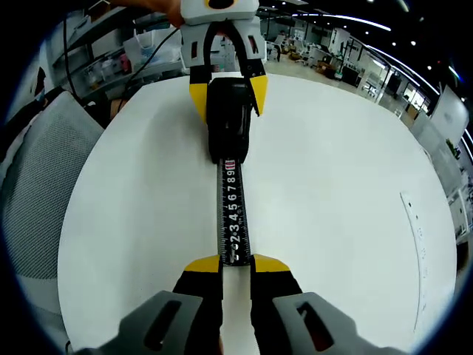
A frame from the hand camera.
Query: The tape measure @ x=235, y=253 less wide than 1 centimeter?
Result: No
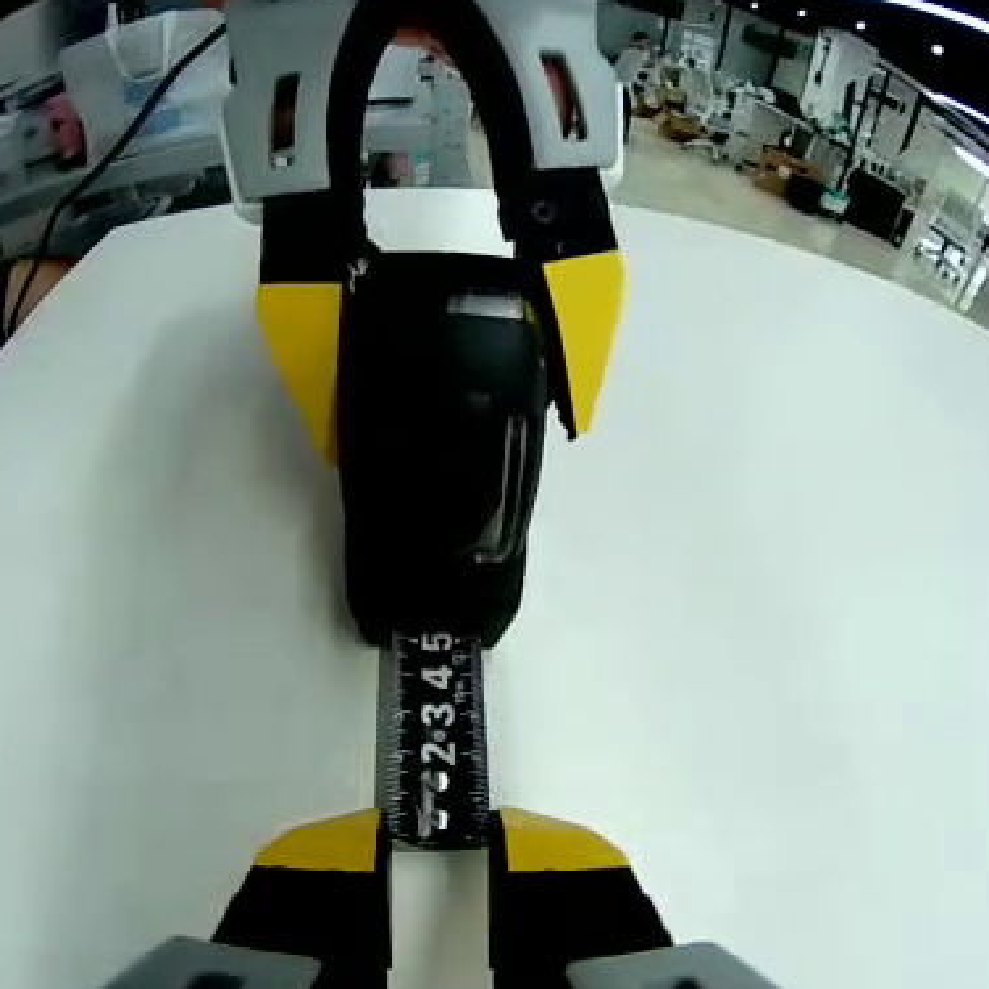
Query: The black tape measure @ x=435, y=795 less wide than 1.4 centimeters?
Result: No
